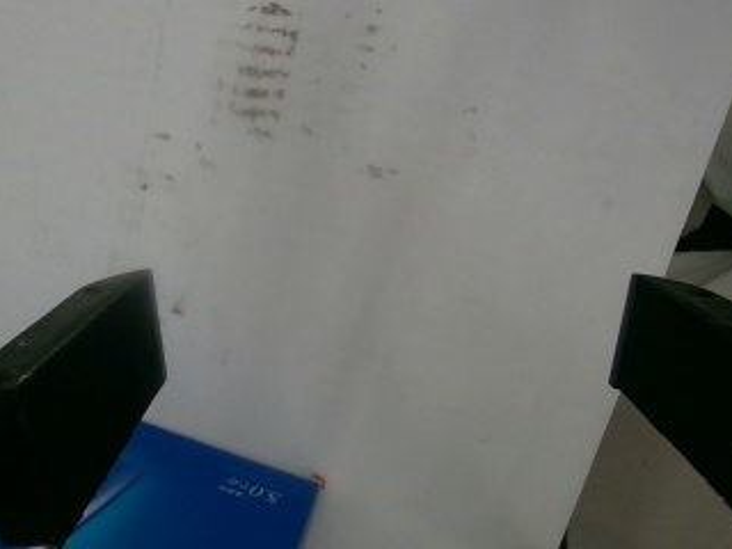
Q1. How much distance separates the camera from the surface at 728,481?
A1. about 2.8in

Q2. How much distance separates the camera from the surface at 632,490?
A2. about 28.7in

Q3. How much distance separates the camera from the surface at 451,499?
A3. about 11.6in

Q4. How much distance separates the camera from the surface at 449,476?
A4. about 11.6in

